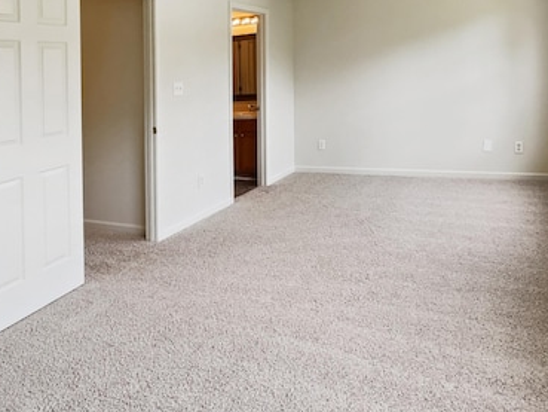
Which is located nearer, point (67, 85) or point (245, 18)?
point (67, 85)

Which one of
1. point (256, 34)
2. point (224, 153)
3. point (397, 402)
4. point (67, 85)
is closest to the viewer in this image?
point (397, 402)

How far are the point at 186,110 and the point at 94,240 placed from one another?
139cm

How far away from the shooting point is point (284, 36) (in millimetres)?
7302

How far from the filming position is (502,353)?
2634mm

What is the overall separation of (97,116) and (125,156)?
1.54 feet

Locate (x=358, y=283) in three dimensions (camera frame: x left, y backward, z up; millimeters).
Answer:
(-539, -3628, -487)

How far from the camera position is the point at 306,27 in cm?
747

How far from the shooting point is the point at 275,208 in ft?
18.9

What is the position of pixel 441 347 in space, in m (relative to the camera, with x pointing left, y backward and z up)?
(-0.80, -2.73, -0.67)

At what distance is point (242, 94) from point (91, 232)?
3400 mm

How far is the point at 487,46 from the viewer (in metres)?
6.56

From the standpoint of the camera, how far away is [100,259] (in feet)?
14.2

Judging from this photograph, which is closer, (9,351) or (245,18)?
(9,351)

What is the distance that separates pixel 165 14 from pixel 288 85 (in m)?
2.99

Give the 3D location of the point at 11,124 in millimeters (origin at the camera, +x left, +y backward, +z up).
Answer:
(1447, -3155, 453)

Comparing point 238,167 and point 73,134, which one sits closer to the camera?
point 73,134

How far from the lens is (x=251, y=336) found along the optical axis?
2916 millimetres

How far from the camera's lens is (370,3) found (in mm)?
7053

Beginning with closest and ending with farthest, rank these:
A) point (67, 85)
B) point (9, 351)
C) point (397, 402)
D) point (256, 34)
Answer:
point (397, 402), point (9, 351), point (67, 85), point (256, 34)

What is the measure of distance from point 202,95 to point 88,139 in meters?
1.12

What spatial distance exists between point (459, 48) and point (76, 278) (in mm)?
5160

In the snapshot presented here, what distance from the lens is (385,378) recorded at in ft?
8.10
